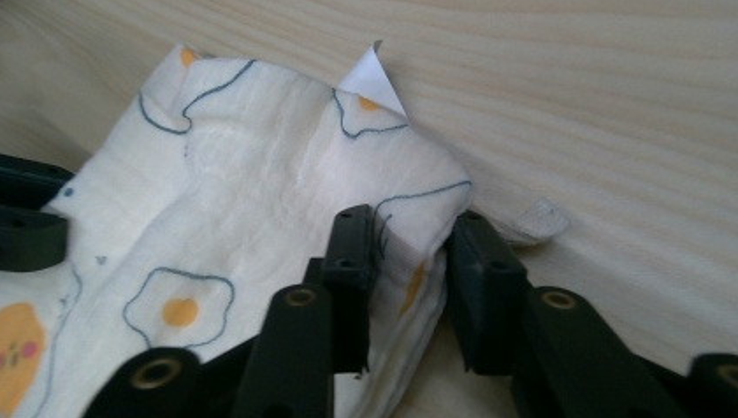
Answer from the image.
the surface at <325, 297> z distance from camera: 6.6 centimeters
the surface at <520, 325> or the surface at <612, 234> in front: The surface at <520, 325>
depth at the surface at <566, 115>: 11.7 centimeters
